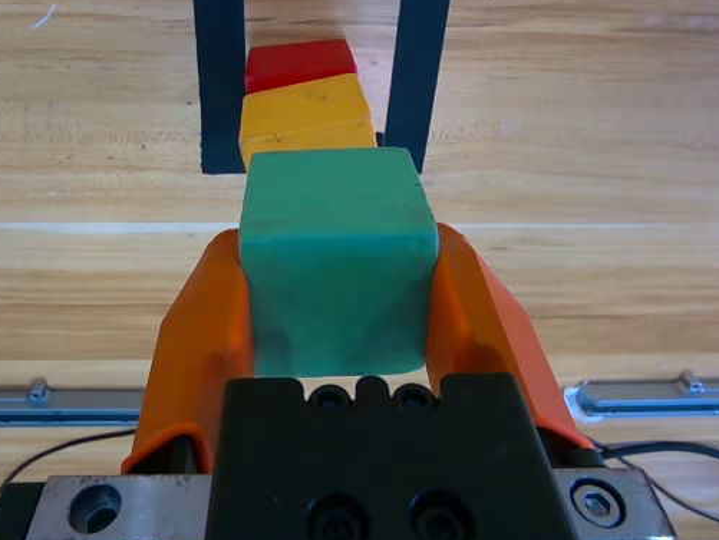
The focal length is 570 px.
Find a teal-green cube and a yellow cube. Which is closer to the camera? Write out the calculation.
Teal-green cube: at (336, 226), depth ≈ 11.6 cm
Yellow cube: at (320, 114), depth ≈ 17.1 cm
Compare the depths: 11.6 < 17.1
Answer: teal-green cube
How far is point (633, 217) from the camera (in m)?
0.28
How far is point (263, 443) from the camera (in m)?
0.07
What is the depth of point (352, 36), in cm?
23.1
